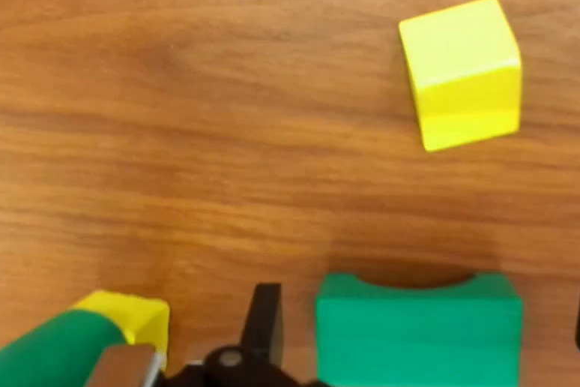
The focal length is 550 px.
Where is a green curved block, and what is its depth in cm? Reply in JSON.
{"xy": [405, 338], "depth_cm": 15.7}
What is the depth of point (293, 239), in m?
0.189
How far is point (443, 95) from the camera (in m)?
0.156
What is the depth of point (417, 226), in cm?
18.3
